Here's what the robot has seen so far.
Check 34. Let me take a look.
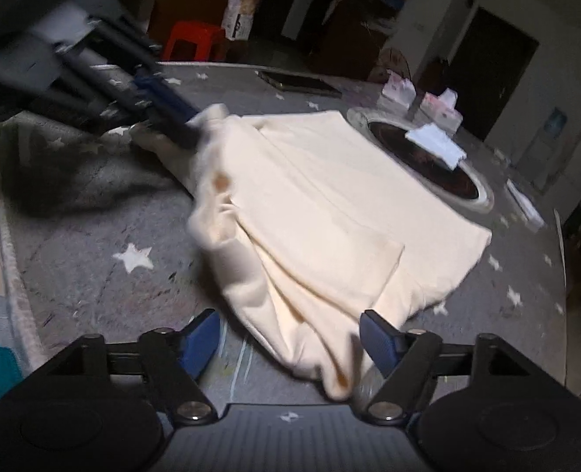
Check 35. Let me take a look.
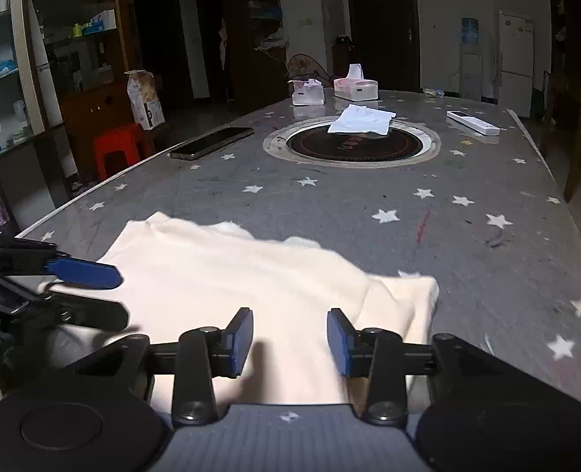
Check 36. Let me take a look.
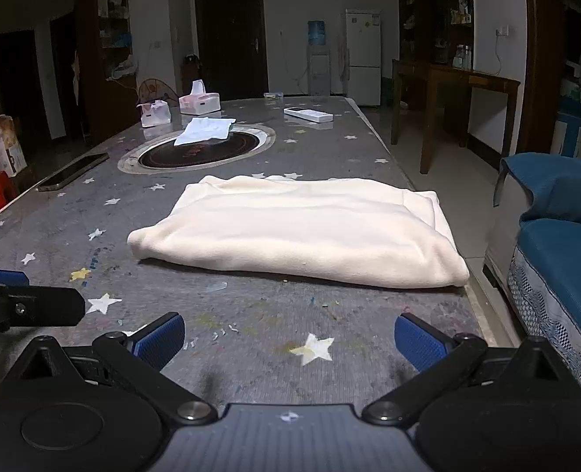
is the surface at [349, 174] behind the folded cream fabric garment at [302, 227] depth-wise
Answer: yes
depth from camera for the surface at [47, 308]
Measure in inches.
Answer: approximately 5 in
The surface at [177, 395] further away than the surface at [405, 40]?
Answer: no
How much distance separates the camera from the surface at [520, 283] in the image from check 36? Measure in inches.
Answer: approximately 34 in
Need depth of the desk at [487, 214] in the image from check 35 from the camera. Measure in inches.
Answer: approximately 12 in
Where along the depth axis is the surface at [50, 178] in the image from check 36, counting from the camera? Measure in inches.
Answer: approximately 20 in
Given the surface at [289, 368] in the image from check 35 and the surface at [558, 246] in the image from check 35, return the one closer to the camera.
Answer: the surface at [289, 368] in the image from check 35
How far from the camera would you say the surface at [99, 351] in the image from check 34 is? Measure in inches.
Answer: approximately 3 in
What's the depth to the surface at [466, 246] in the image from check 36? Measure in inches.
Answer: approximately 56 in
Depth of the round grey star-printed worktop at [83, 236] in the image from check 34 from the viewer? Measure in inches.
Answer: approximately 7 in
